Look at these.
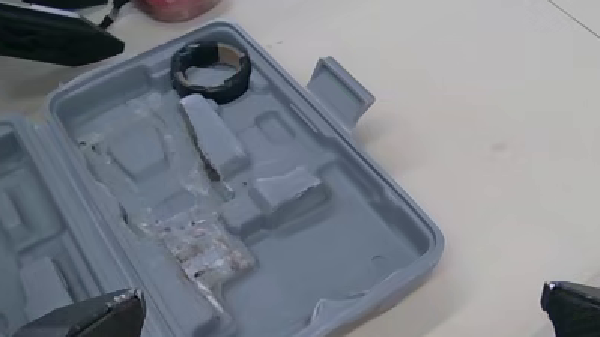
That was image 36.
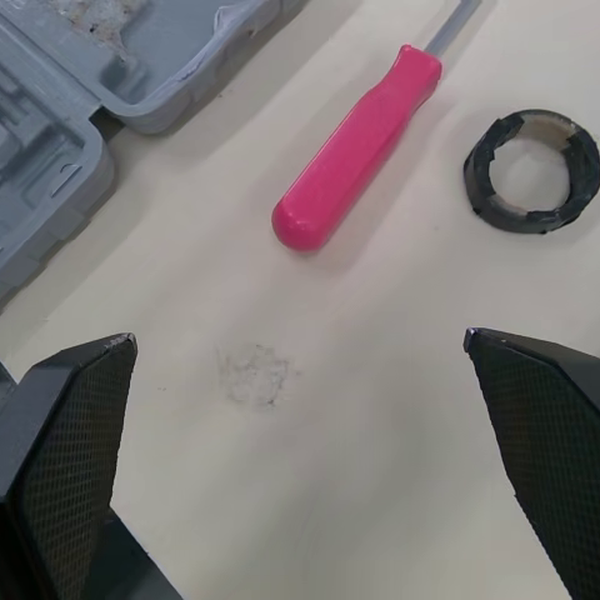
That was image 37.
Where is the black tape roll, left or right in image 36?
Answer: left
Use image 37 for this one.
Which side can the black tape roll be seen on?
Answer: right
